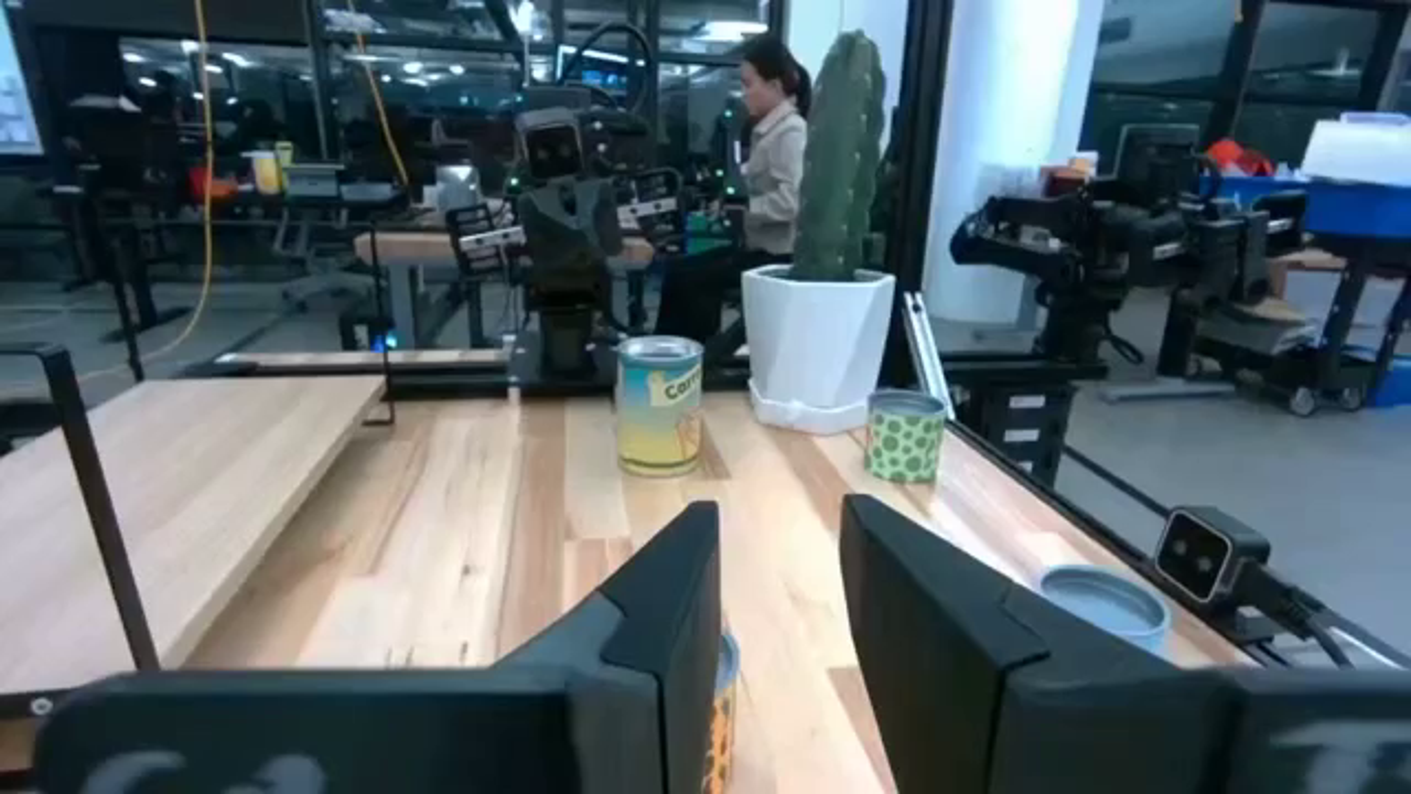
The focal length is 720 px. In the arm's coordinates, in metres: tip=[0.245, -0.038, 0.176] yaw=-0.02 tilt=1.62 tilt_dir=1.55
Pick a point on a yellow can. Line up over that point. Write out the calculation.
Yellow can: pixel (658, 360)
Spot straight below the gripper: below the image
Gap right in the image ~ -0.050 m
Gap up in the image ~ 0.424 m
Image right, in the arm's axes = (cos(yaw), sin(yaw)) = (cos(-0.02), sin(-0.02)) = (1.000, -0.020)
Image up, in the arm's axes = (-sin(yaw), cos(yaw)) = (0.020, 1.000)
Move = gap right * image right + gap up * image up = -0.050 * (1.000, -0.020) + 0.424 * (0.020, 1.000) = (-0.042, 0.425) m
New position = tip + move = (0.245, -0.038) + (-0.042, 0.425) = (0.203, 0.387) m
Length of the move = sqrt((-0.042)**2 + 0.425**2) = 0.427 m
Lined up to begin with (within 0.02 m)? 0.427 >= 0.02, so no
